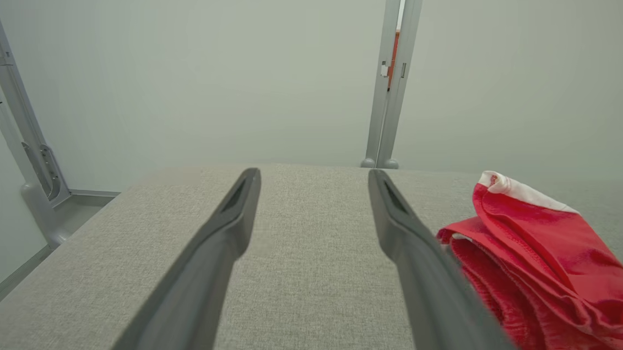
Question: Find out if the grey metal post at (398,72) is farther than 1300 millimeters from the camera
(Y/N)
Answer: N

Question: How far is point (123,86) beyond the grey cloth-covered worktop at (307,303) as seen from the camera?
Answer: The depth of point (123,86) minus the depth of the grey cloth-covered worktop at (307,303) comes out to 462 millimeters.

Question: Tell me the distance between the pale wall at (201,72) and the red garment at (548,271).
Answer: The straight-line distance between the pale wall at (201,72) and the red garment at (548,271) is 735 millimeters.

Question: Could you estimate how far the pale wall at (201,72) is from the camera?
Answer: The camera depth at the pale wall at (201,72) is 669 millimeters.

